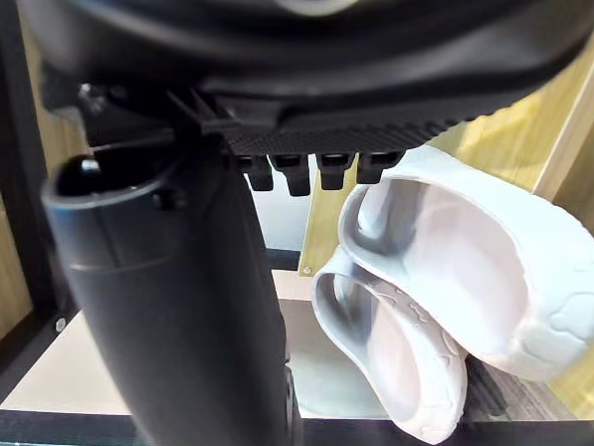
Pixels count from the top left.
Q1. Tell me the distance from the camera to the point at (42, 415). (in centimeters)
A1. 19.0 cm.

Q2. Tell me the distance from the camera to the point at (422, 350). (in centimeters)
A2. 18.1 cm.

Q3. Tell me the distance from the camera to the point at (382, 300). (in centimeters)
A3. 20.5 cm.

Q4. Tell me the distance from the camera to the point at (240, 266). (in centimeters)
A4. 6.4 cm.

